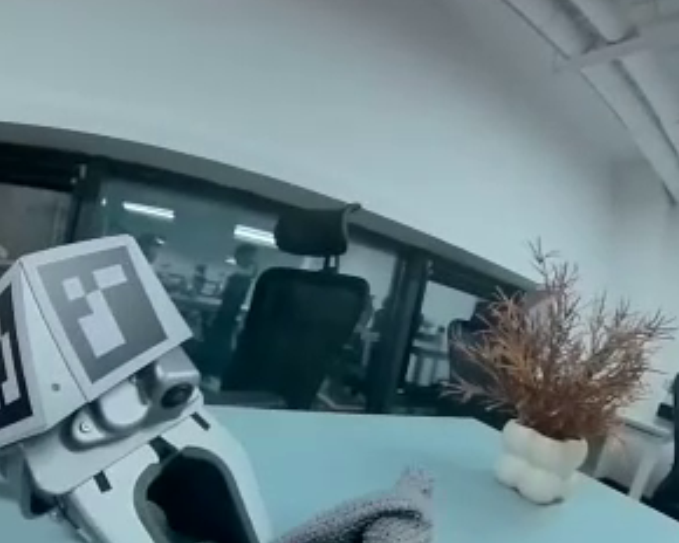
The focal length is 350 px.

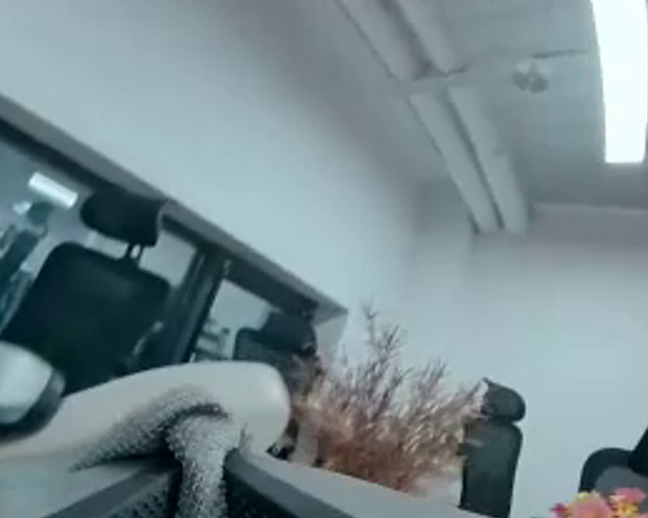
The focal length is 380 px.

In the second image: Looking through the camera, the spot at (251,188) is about 2.16 meters away.
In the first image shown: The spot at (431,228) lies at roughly 2.10 meters from the camera.
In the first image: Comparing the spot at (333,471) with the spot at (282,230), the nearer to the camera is the spot at (333,471).
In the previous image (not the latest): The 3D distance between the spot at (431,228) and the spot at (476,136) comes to 0.70 meters.
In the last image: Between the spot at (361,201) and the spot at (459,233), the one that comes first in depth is the spot at (361,201).
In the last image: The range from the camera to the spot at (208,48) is 1.82 meters.
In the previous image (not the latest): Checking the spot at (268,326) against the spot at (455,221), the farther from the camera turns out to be the spot at (455,221).
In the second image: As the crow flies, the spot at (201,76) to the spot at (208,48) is 0.17 meters.
